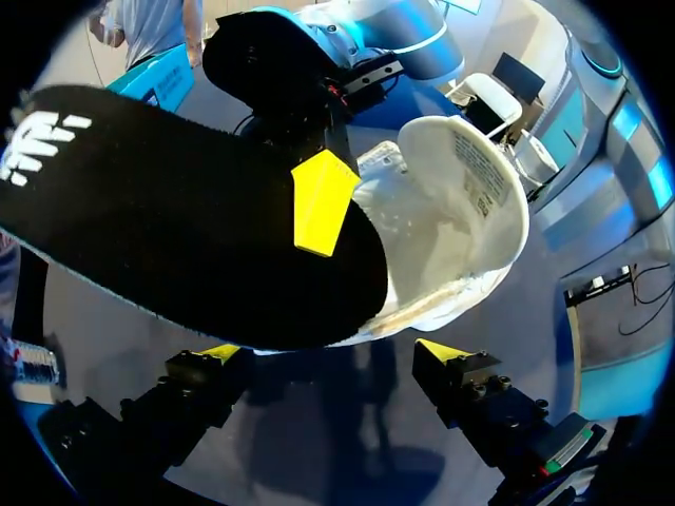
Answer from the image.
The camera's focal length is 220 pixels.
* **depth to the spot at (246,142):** 7 centimetres.
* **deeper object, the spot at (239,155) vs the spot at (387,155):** The spot at (387,155).
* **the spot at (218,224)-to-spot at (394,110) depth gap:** 28 centimetres.
